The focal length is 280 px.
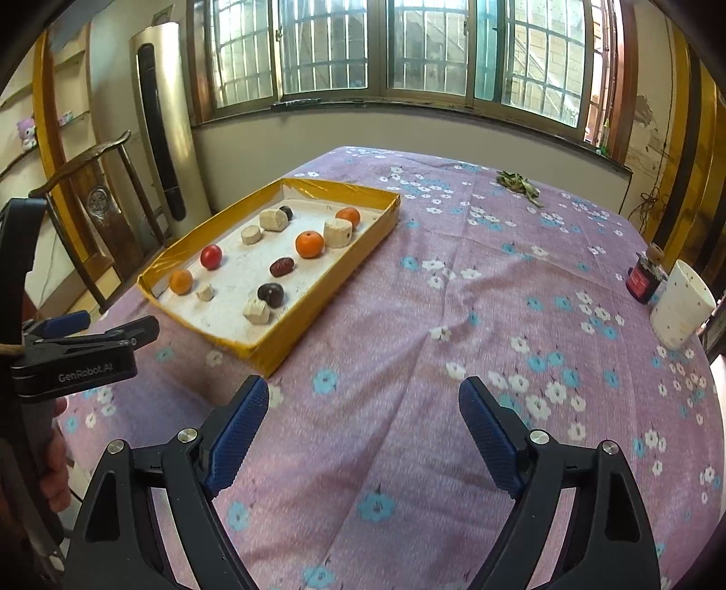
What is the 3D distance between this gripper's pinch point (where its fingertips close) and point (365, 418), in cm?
8.2

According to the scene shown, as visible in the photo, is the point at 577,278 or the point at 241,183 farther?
the point at 241,183

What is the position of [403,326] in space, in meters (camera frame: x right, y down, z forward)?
(0.040, 0.022, 0.260)

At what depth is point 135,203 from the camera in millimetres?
1454

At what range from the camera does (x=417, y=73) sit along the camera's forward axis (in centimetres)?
108.5

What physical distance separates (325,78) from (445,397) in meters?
1.83

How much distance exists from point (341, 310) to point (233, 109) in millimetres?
1991

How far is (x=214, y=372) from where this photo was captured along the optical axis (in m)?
0.22

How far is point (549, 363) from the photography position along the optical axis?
0.726ft

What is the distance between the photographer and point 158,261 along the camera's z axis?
0.29 metres

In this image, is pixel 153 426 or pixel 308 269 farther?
pixel 308 269

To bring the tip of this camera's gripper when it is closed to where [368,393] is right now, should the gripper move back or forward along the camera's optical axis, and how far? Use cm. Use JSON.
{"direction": "forward", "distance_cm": 8.2}

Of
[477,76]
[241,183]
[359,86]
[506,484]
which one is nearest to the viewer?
[506,484]

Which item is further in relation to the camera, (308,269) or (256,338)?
(308,269)

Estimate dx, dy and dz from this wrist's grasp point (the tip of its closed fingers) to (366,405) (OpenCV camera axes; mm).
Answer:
(4, 42, 74)

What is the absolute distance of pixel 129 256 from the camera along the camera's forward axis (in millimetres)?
740

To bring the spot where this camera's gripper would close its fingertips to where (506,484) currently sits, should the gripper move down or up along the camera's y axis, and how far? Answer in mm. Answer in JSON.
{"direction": "down", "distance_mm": 18}

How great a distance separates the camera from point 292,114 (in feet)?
4.23

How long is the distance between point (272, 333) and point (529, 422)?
0.721 feet

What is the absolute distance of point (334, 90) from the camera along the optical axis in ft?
4.08

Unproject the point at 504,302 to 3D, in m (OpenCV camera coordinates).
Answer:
(0.159, 0.000, 0.279)

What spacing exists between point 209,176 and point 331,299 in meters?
2.10

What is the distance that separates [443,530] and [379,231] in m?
0.32

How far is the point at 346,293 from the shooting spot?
0.962ft

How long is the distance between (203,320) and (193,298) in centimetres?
4.4

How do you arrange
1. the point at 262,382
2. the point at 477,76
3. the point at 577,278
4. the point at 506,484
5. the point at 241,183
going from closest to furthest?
the point at 506,484, the point at 262,382, the point at 577,278, the point at 477,76, the point at 241,183

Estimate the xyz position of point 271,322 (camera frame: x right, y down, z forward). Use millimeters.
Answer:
(-88, 20, 265)
